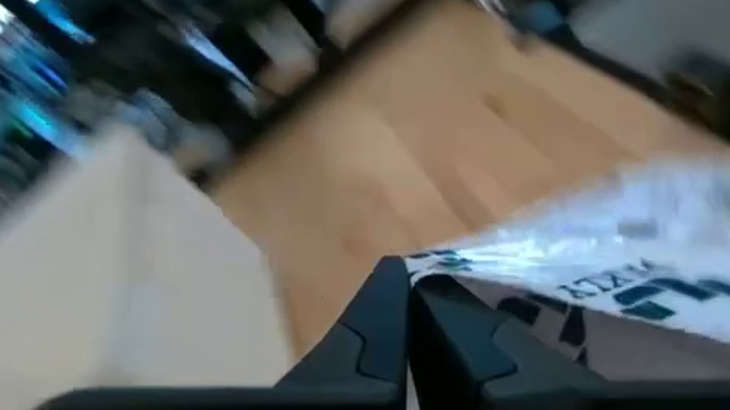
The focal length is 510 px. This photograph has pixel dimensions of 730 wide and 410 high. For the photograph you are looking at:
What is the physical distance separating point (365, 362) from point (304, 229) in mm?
510

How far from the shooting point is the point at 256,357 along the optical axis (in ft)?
1.392

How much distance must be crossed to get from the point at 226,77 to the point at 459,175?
0.379 metres

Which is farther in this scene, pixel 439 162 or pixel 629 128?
pixel 439 162

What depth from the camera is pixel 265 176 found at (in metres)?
0.677

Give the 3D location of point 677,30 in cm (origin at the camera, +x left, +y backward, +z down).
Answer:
(-29.3, -47.0, -16.4)

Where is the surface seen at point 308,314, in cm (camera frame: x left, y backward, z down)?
(5.5, -49.3, 10.6)

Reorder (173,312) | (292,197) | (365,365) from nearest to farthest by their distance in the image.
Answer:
(365,365), (173,312), (292,197)

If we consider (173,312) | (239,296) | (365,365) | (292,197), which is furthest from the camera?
(292,197)

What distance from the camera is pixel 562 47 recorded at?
1.688 ft

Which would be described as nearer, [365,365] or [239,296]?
[365,365]

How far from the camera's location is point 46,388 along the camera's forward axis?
594mm

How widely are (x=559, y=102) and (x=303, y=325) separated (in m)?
0.321

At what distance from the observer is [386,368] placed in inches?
2.45

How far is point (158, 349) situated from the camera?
0.318m

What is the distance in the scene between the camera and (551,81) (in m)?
0.493

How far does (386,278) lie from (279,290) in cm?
45.5

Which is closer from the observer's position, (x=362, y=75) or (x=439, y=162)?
(x=439, y=162)

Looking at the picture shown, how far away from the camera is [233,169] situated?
0.737 metres

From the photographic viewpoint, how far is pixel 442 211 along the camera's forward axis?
0.476m

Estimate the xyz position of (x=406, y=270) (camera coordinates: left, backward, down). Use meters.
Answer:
(-0.008, -0.098, 0.013)

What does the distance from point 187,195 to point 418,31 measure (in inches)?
14.94

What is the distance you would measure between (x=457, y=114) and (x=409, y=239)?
0.155 meters
